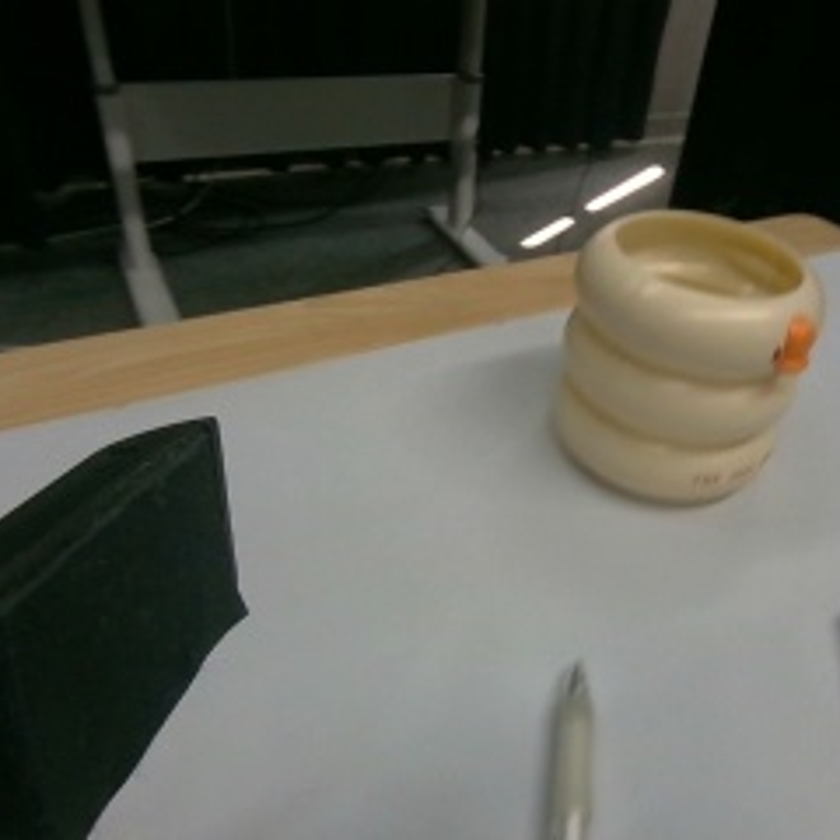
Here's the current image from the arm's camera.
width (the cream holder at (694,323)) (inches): 3.8
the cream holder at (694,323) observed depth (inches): 11.0
